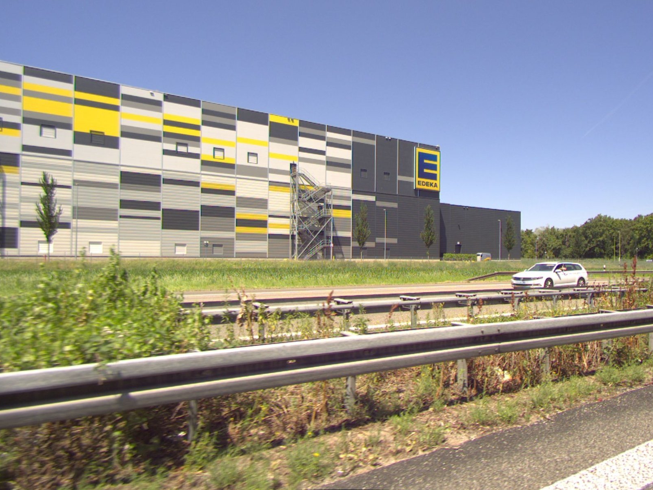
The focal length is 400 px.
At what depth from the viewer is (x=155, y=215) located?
7101 centimetres

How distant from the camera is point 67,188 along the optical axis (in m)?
65.3

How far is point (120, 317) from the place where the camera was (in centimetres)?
315

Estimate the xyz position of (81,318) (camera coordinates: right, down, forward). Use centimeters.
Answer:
(-217, 63, 370)

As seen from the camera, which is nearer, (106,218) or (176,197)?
(106,218)

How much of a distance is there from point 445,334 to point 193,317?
2.16 meters

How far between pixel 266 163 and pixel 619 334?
78.4 metres

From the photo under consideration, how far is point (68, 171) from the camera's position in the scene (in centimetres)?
6545

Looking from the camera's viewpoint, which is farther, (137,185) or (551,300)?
(137,185)

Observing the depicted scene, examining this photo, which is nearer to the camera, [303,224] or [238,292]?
[238,292]

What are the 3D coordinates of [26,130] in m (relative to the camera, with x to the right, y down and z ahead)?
(-45.04, -16.57, 63.22)

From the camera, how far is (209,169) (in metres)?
75.4

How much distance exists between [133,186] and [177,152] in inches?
371

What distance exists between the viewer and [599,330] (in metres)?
4.68

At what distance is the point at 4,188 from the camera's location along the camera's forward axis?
6178 cm

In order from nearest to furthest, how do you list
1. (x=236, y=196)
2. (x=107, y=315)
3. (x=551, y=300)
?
(x=107, y=315), (x=551, y=300), (x=236, y=196)

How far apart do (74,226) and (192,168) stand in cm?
2051

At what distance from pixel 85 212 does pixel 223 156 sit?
79.9 ft

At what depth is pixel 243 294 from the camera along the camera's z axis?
4.81m

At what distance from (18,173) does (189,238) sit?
25.8 meters

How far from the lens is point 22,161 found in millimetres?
62847

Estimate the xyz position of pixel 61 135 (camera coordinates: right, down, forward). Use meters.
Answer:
(-41.21, -16.36, 65.22)

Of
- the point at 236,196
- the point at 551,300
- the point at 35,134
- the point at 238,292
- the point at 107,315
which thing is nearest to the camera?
the point at 107,315
